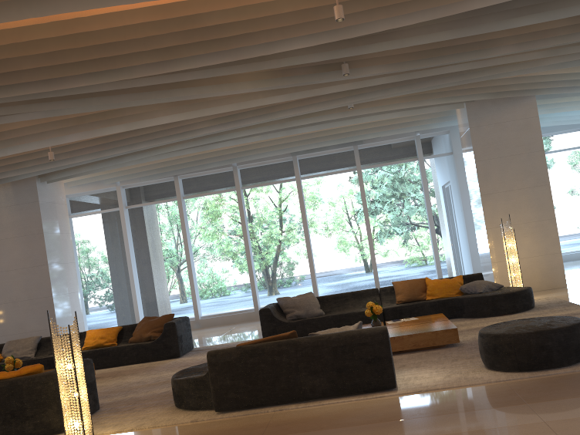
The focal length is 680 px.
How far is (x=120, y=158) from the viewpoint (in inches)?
502

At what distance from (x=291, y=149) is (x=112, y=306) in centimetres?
561

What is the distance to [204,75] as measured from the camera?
790 cm

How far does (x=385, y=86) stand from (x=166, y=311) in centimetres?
808

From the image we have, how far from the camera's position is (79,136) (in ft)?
33.5

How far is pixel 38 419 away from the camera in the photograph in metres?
6.38

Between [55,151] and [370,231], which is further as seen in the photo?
[370,231]

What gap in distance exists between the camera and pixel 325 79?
8.86 m

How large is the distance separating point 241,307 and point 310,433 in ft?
34.7

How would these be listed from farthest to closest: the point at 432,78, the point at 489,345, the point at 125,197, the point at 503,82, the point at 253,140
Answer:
1. the point at 125,197
2. the point at 253,140
3. the point at 503,82
4. the point at 432,78
5. the point at 489,345

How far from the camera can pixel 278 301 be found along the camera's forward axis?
36.5 ft

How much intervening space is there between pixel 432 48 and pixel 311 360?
4667 millimetres

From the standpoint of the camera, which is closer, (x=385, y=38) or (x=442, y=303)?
(x=385, y=38)

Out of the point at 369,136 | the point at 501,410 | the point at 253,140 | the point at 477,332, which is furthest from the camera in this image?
the point at 369,136

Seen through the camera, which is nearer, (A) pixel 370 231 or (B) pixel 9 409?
(B) pixel 9 409

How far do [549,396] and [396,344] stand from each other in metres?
2.83

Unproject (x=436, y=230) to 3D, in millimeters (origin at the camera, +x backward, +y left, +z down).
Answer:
(-15153, -3245, 301)

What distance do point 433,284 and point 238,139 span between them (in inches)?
178

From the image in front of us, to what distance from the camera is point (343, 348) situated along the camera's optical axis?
19.9 feet

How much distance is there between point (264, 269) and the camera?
15.6 m

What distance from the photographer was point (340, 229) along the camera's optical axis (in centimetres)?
1539

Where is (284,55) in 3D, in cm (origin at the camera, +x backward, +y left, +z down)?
(-789, 6, -186)

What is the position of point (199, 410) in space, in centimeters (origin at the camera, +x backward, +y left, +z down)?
(-648, 86, 184)
